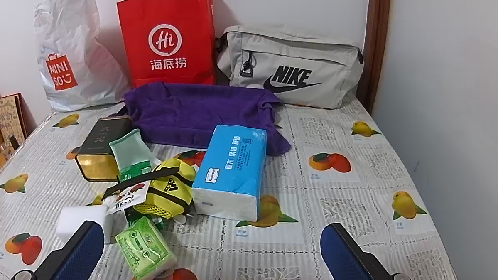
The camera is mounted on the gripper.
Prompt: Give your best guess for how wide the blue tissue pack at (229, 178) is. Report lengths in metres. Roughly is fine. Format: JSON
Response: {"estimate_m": 0.09}

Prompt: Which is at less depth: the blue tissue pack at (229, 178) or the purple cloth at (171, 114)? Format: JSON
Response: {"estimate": "blue tissue pack"}

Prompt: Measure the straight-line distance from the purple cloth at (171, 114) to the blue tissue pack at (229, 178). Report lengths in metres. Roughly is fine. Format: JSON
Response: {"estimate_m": 0.30}

